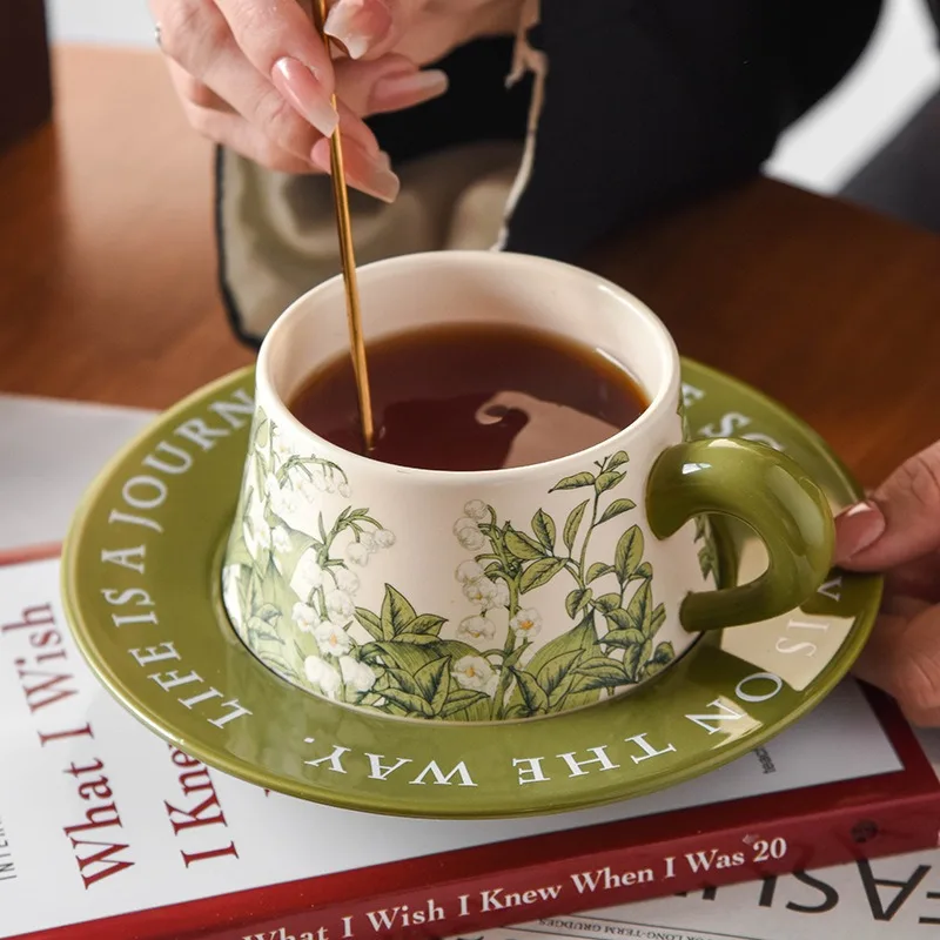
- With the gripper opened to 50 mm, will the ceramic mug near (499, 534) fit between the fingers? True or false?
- False.
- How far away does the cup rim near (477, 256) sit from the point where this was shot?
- 458 mm.
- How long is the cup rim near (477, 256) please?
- 85 mm.
